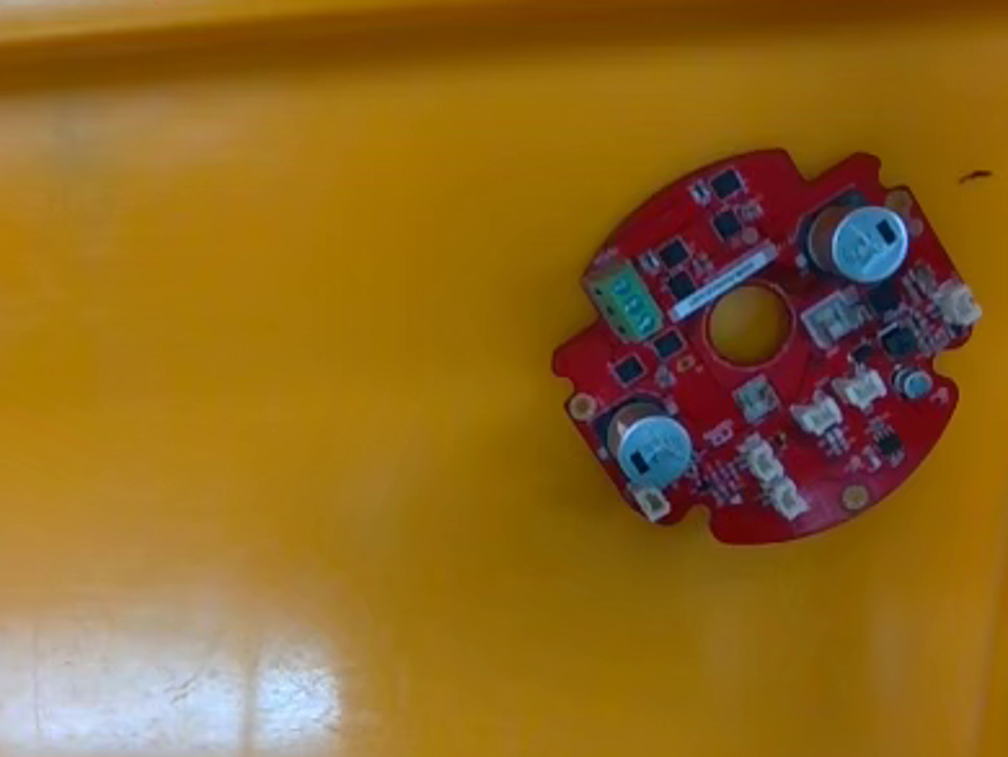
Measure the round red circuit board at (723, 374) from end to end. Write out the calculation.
Actual span ≈ 9.1 cm
Opposite edges: (594, 452), (940, 244)
Apparent span = √((940 - 594)² + (452 - 244)²) = 404 px
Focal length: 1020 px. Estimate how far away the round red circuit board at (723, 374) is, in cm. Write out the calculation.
Depth = focal length · actual span / apparent span = 1020 · 9.1 / 404 = 23.0 cm
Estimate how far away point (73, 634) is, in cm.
25.9
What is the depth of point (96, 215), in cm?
22.4
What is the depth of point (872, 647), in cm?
27.4
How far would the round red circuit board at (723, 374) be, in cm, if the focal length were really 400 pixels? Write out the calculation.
Depth = focal length · actual span / apparent span = 400 · 9.1 / 404 = 9.0 cm
